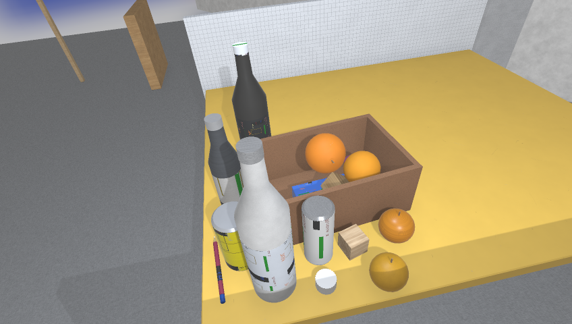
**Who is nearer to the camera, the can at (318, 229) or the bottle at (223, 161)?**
the can

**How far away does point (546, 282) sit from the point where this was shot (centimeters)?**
roughly 115.4 centimeters

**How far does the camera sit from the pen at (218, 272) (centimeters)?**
roughly 54.5 centimeters

